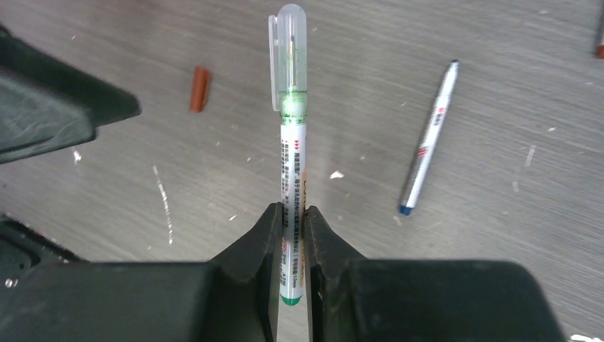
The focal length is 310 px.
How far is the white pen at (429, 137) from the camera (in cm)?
24.8
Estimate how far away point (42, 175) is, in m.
0.341
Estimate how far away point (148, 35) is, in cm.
30.7
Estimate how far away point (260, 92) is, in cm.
28.4
